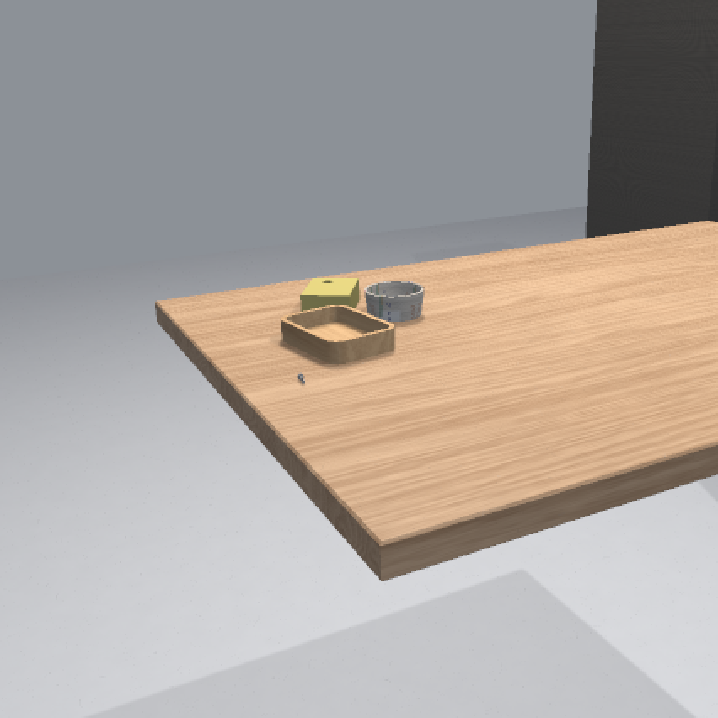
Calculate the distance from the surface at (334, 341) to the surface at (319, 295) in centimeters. 15.5
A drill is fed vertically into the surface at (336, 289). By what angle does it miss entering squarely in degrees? 2
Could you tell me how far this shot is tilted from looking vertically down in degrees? 70
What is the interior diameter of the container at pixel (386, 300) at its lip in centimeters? 6.4
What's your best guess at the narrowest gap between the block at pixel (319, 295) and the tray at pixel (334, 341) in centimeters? 2.3
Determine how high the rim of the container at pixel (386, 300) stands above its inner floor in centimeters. 2.7
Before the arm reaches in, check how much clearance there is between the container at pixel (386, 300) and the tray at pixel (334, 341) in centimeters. 3.4
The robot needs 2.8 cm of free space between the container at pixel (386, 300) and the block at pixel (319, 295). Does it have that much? No.
